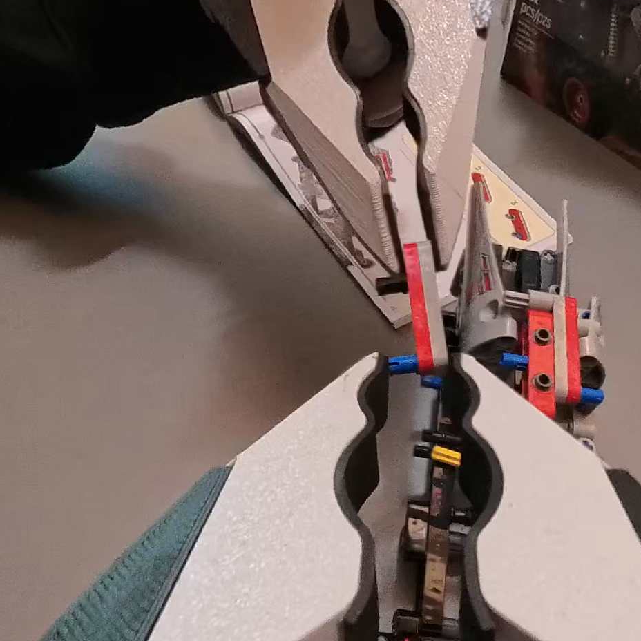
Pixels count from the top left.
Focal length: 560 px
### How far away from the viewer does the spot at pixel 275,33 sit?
approx. 0.180 metres

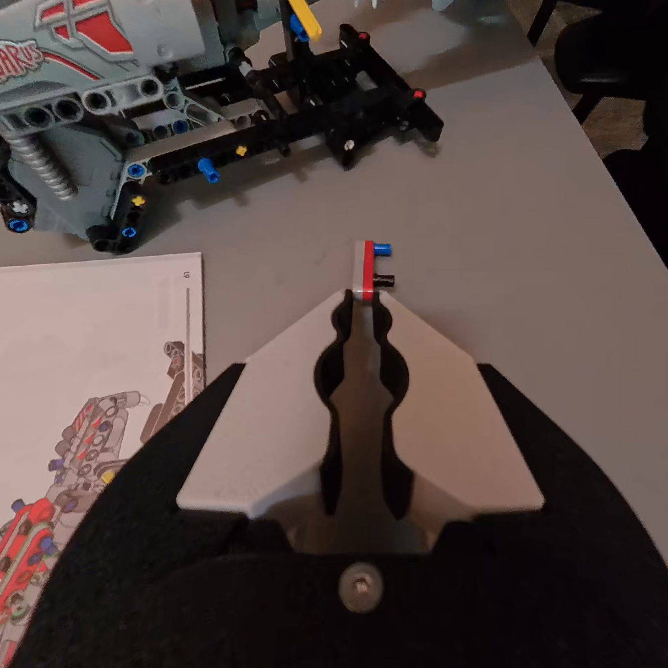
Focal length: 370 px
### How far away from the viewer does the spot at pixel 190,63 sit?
approx. 0.135 metres

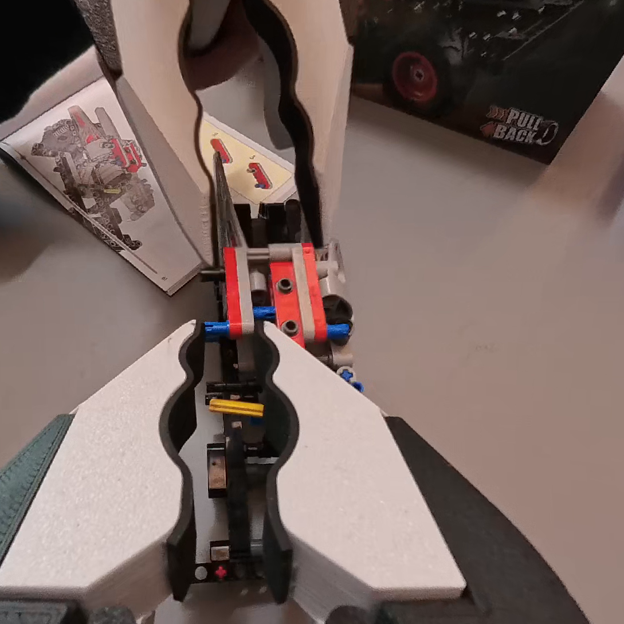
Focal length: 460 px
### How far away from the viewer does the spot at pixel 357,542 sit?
approx. 0.068 metres

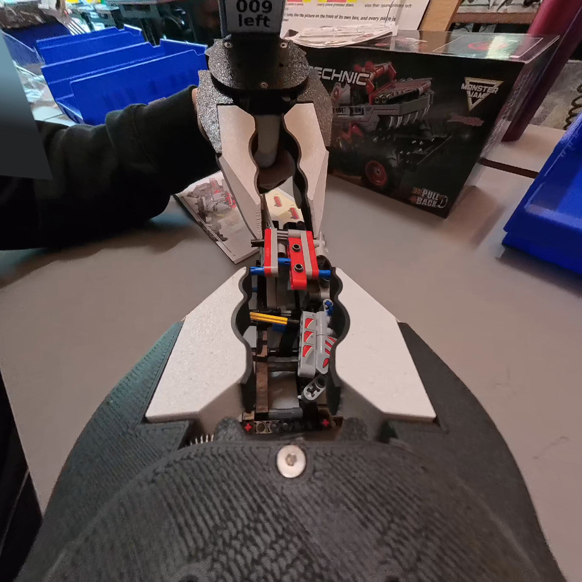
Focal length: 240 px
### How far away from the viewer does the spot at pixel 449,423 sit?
approx. 0.060 metres

